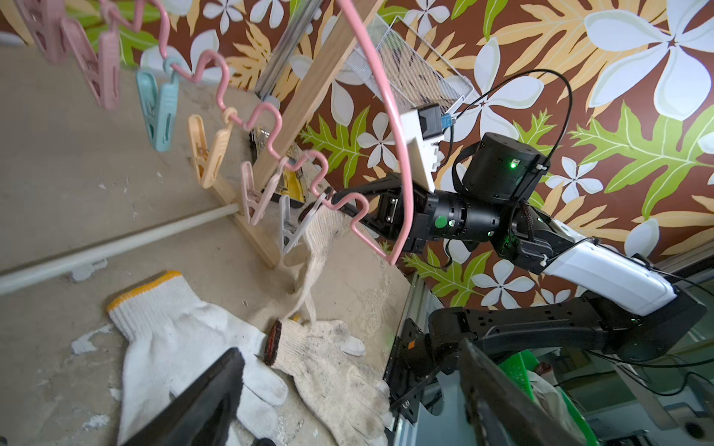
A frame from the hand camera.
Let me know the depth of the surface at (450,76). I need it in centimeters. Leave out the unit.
61.4
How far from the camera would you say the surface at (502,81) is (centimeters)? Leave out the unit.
57.7
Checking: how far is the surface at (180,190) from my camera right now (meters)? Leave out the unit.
0.387
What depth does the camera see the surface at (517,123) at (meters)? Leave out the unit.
0.588
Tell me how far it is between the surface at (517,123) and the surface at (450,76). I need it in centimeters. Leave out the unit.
19.2
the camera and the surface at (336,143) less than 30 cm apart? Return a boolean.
False
